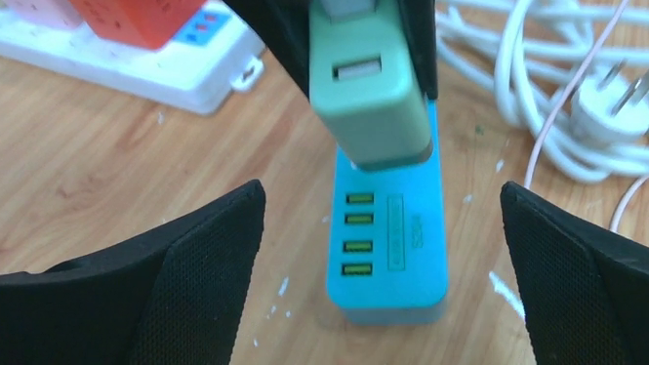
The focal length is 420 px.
### Cropping steadily from the left border, which object starts losing pixels first: the long white power strip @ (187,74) or the blue USB socket block @ (388,248)?
The long white power strip.

### Would turning the camera to the right make the long white power strip drift toward the edge of the frame?
Yes.

### If a grayscale depth render shows close things white and distant things black, which would be blacker, the blue USB socket block @ (388,248) or the long white power strip?
The long white power strip.

### Would the blue USB socket block @ (388,248) need a longer hook than the long white power strip to pull it in to the camera?
No.

